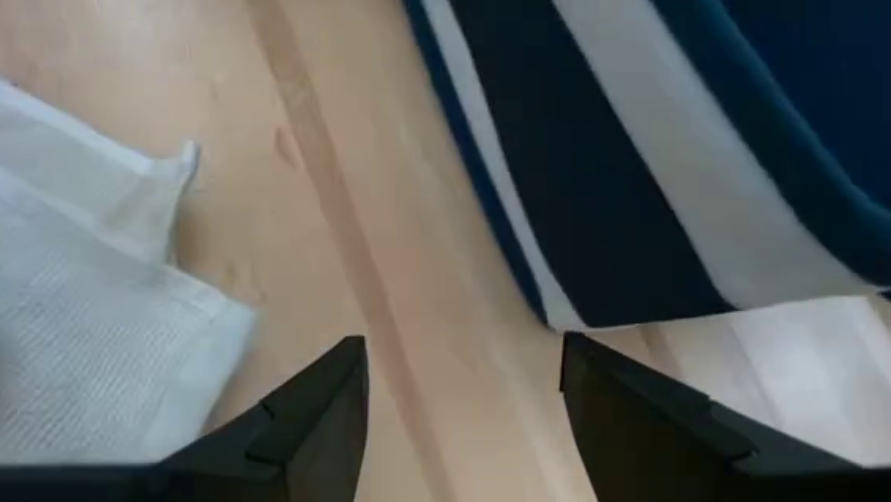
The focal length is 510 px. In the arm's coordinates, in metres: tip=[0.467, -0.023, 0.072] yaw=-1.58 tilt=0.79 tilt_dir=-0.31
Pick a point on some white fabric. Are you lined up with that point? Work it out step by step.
White fabric: at (770, 264)
Going straight down, the gripper lands at: (382, 414)
Gap right in the picture ≈ 0.057 m
Gap up in the picture ≈ 0.020 m
Picture right, in the arm's axes = (cos(yaw), sin(yaw)) = (cos(-1.58), sin(-1.58)) = (-0.009, -1.000)
Picture up, in the arm's axes = (-sin(yaw), cos(yaw)) = (1.000, -0.009)
Move = gap right × picture right + gap up × picture up = 0.057 × (-0.009, -1.000) + 0.020 × (1.000, -0.009) = (0.019, -0.057) m
Goal = tip + move = (0.467, -0.023) + (0.019, -0.057) = (0.486, -0.080) m
Distance to move = √(0.019² + (-0.057)²) = 0.060 m
Lined up (within 0.02 m)? 0.060 ≥ 0.02, so no
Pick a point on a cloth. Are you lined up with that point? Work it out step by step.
Cloth: at (90, 384)
Going straight down, the gripper lands at: (382, 414)
Gap right in the picture ≈ -0.091 m
Gap up in the picture ≈ 0.004 m
Picture right, in the arm's axes = (cos(yaw), sin(yaw)) = (cos(-1.58), sin(-1.58)) = (-0.009, -1.000)
Picture up, in the arm's axes = (-sin(yaw), cos(yaw)) = (1.000, -0.009)
Move = gap right × picture right + gap up × picture up = -0.091 × (-0.009, -1.000) + 0.004 × (1.000, -0.009) = (0.005, 0.091) m
Goal = tip + move = (0.467, -0.023) + (0.005, 0.091) = (0.472, 0.068) m
Distance to move = √(0.005² + 0.091²) = 0.091 m
Lined up (within 0.02 m)? 0.091 ≥ 0.02, so no
